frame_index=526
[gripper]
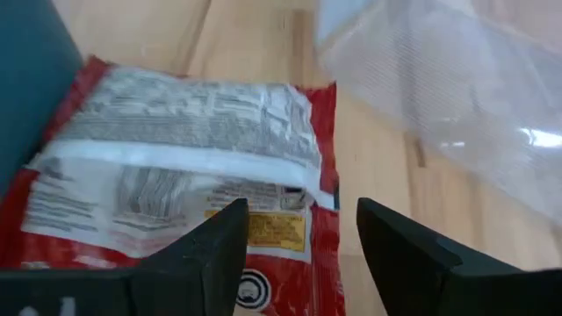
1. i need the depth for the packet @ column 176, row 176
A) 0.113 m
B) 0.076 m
A
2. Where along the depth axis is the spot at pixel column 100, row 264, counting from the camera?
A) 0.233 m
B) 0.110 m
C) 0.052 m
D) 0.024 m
B
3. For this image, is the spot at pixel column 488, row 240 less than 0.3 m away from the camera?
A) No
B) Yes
B
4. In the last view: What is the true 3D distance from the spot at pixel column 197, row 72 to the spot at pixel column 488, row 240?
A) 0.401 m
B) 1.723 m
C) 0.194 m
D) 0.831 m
C
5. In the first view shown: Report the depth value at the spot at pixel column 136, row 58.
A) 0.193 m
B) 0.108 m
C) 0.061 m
A
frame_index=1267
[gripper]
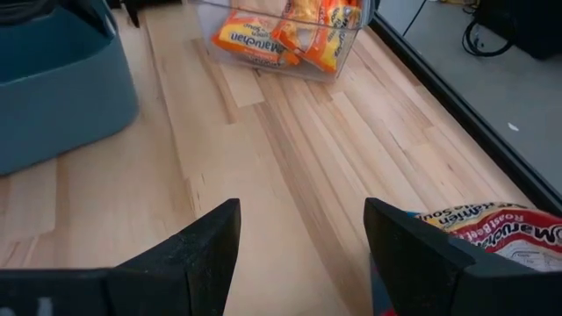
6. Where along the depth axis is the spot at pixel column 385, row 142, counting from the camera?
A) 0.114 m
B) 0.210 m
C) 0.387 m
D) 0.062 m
C
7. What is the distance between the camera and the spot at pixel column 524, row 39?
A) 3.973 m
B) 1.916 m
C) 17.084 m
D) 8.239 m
B
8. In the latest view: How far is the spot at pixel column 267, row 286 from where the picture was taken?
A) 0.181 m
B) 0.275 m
B
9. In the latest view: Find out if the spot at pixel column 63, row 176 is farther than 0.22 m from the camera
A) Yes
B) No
A
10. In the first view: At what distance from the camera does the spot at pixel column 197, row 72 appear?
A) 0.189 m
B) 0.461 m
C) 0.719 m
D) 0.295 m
A
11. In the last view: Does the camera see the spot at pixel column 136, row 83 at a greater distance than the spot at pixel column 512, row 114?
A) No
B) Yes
A
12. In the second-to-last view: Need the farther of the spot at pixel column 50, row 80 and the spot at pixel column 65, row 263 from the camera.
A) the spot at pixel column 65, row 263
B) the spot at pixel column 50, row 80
B
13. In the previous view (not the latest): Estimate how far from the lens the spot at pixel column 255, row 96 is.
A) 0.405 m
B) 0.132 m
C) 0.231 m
B
